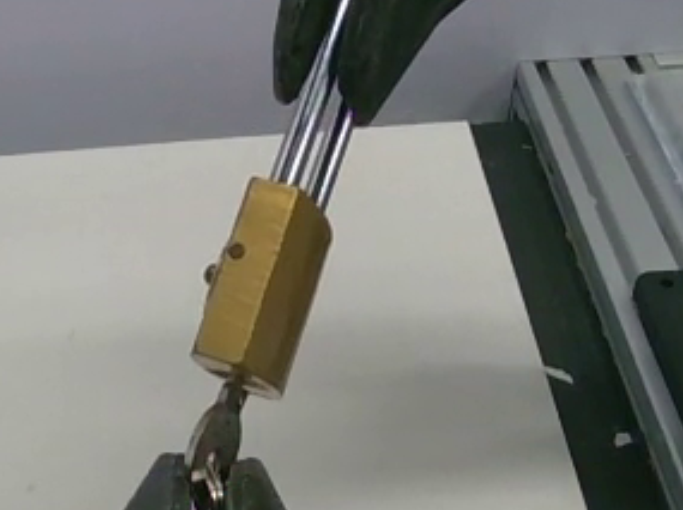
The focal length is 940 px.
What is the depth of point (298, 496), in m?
0.419
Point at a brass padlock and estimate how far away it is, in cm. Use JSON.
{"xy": [262, 281], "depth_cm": 13.3}
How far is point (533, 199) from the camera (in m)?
0.563
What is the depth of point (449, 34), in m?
0.617
